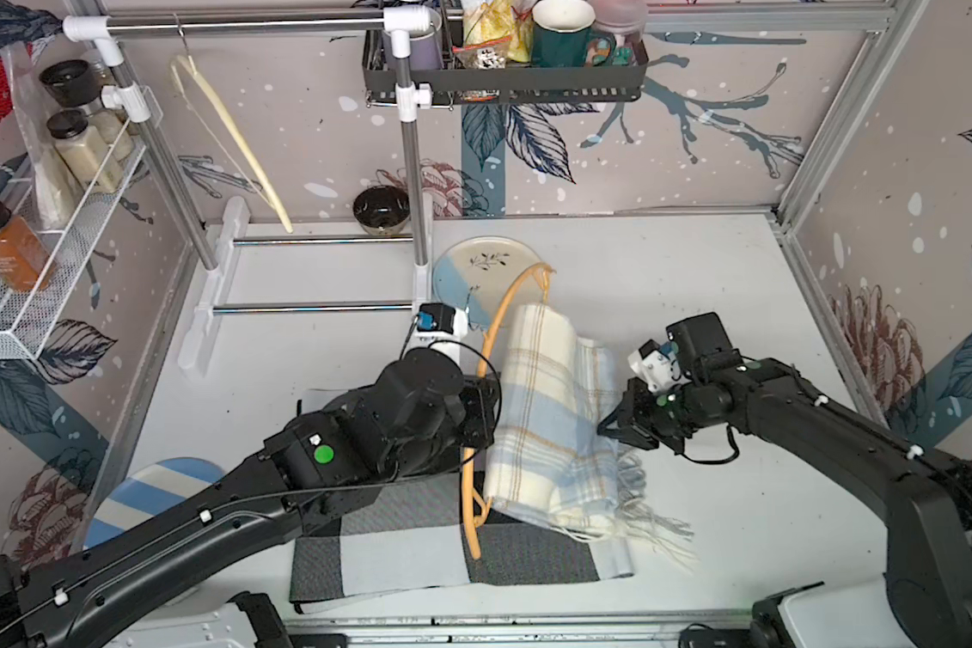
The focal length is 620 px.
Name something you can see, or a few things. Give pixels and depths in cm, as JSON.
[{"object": "pink lidded jar", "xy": [621, 14], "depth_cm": 85.8}, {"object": "orange spice bottle", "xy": [13, 247], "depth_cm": 68.0}, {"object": "clear plastic bag", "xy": [59, 204], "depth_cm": 72.4}, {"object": "purple cup", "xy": [427, 51], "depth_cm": 83.3}, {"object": "small snack packet", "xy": [482, 54], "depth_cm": 85.9}, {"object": "dark green mug", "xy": [566, 33], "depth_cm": 82.1}]
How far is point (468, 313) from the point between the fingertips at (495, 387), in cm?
11.4
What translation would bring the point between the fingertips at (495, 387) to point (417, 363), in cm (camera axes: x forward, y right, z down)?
-19.2, -7.7, -5.6
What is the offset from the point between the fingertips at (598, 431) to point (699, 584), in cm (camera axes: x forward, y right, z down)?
-5.4, 11.9, 18.5
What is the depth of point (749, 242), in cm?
120.1
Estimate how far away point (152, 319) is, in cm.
114.5
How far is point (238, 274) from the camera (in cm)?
115.6
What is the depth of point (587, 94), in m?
0.912
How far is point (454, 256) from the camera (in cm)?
117.1
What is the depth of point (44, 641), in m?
0.394
